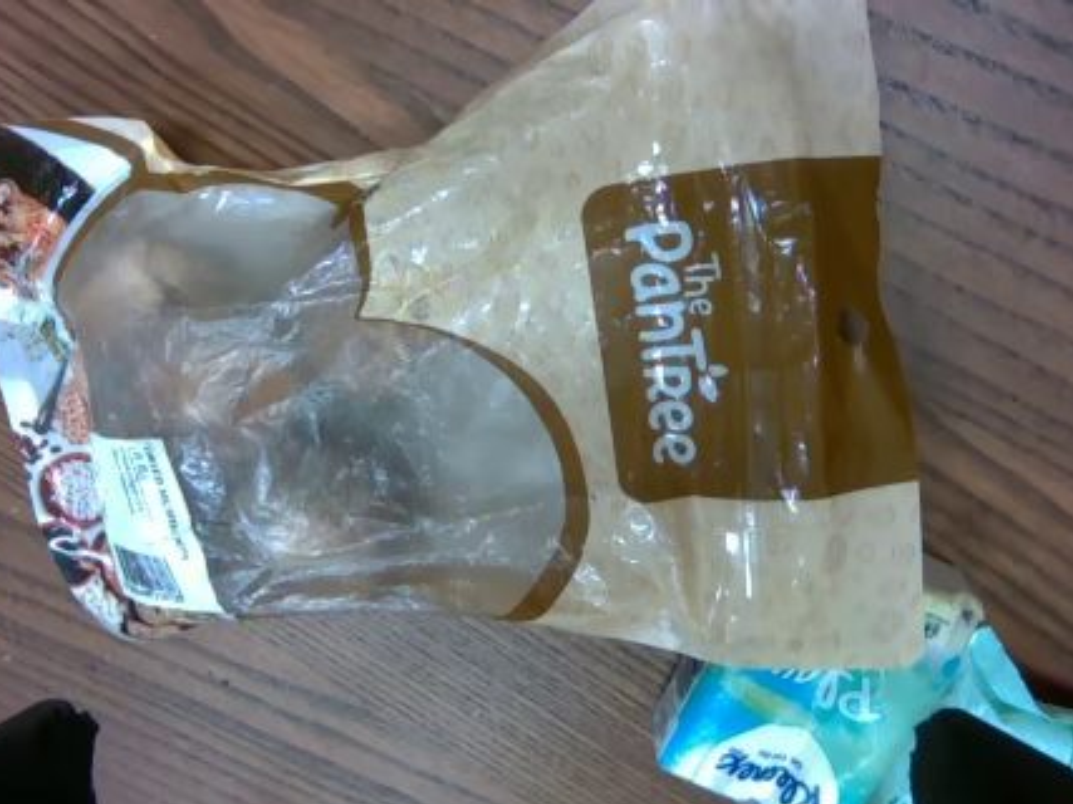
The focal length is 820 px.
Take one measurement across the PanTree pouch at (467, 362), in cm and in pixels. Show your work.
Physical size ≈ 21.6 cm
Opposite edges: (9, 411), (884, 318)
Size in pixels = sqrt((884 - 9)^2 + (411 - 318)^2) = 880 px
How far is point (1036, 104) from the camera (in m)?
0.170
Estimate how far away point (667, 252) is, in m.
0.167
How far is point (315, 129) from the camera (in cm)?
20.0
